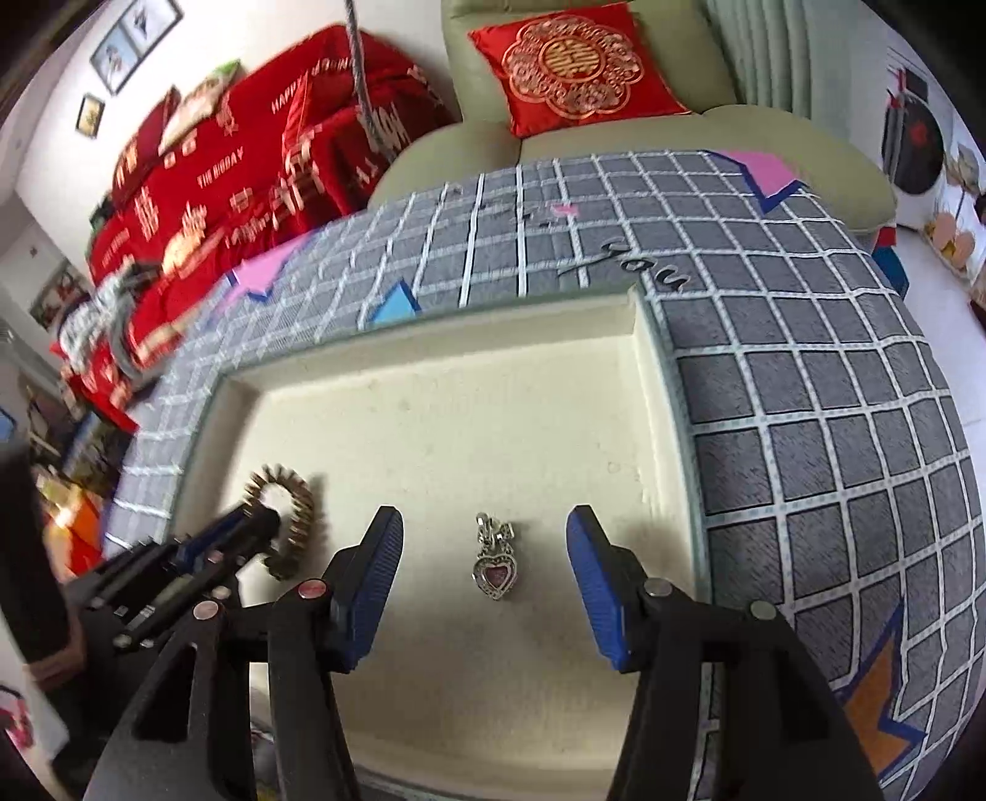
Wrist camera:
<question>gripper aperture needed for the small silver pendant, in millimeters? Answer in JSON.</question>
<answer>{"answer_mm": 15}</answer>
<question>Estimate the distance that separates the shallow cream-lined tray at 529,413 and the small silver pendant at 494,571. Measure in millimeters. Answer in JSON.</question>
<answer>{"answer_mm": 76}</answer>
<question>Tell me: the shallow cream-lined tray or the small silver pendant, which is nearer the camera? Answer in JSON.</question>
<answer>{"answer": "small silver pendant"}</answer>
